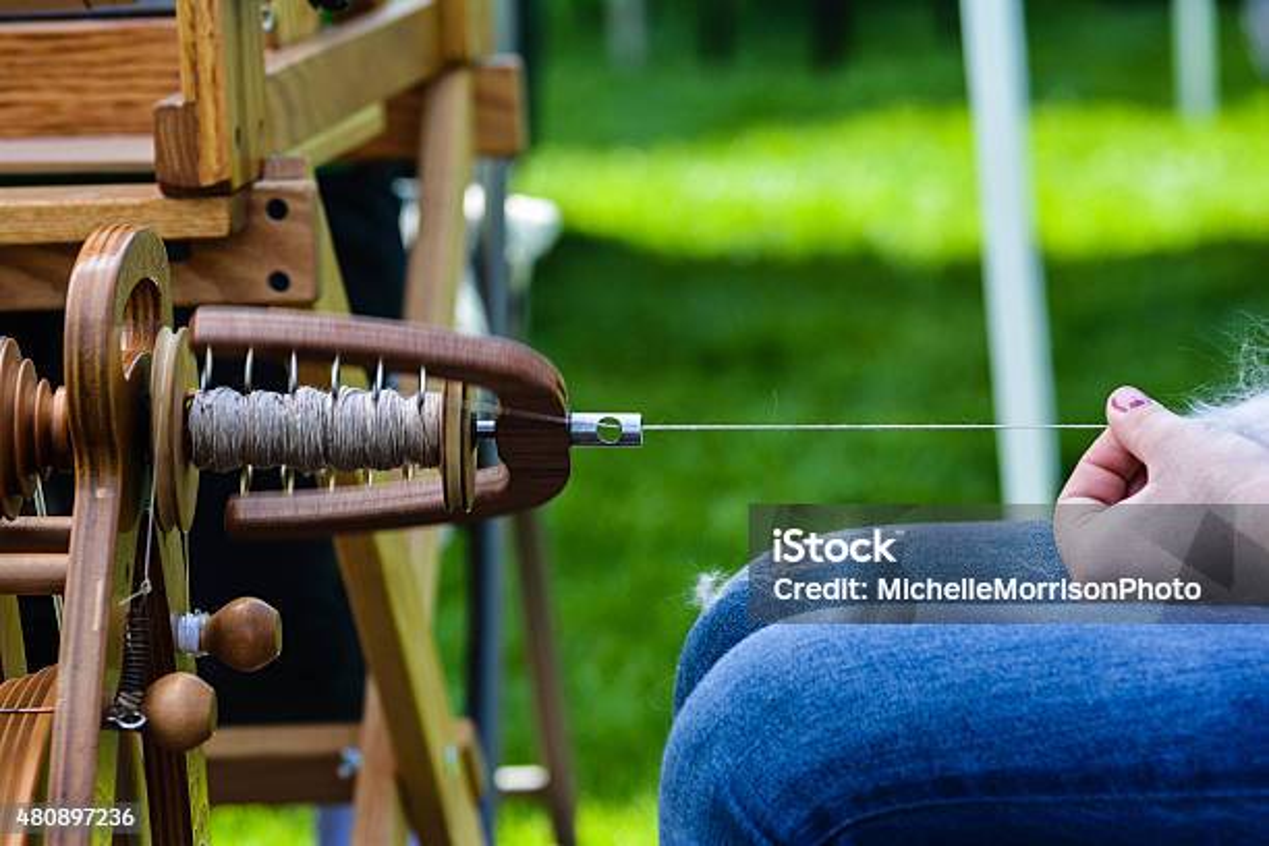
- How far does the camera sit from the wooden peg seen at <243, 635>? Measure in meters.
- I'd say 1.319 meters.
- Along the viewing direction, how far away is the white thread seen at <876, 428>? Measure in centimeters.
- The depth is 137.0 centimeters.
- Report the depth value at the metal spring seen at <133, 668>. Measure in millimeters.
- It's 1297 millimeters away.
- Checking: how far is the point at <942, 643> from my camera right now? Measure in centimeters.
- That's 125.0 centimeters.
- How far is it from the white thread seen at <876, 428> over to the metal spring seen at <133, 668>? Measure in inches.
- It's about 12.6 inches.
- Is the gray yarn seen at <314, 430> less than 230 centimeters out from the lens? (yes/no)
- Yes
